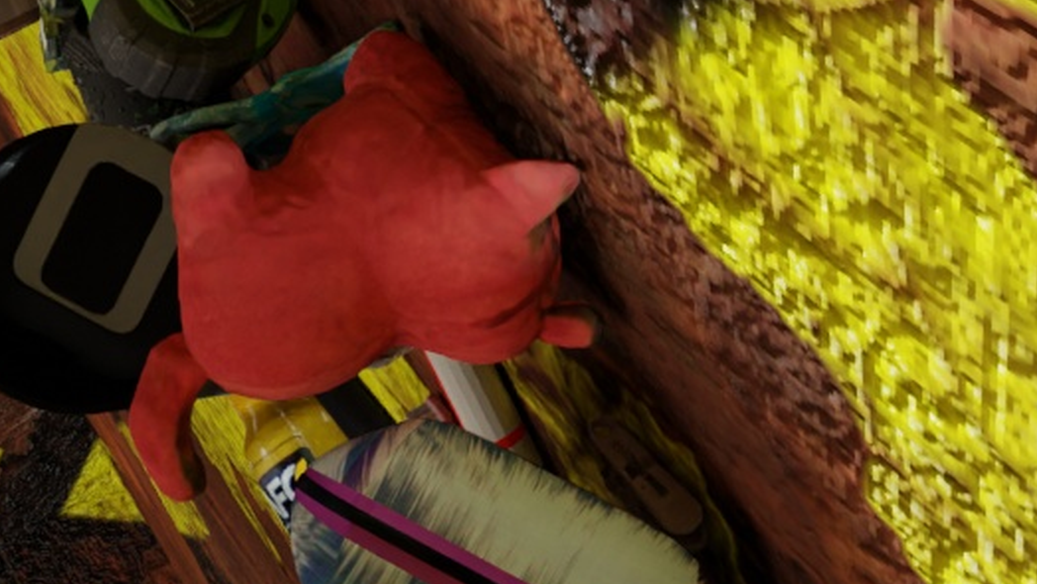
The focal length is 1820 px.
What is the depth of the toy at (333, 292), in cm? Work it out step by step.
Edge pixels: (152, 350), (579, 185)
Actual size across the line of sight ≈ 11.7 cm
Apparent size = √((579 − 152)² + (350 − 185)²) = 458 px
Depth = focal length × actual size / apparent size = 1820 × 11.7 / 458 = 46.5 cm
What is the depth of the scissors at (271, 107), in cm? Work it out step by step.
Edge pixels: (148, 133), (358, 48)
Actual size across the line of sight ≈ 7.0 cm
Apparent size = √((358 − 148)² + (133 − 48)²) = 227 px
Depth = focal length × actual size / apparent size = 1820 × 7.0 / 227 = 56.1 cm
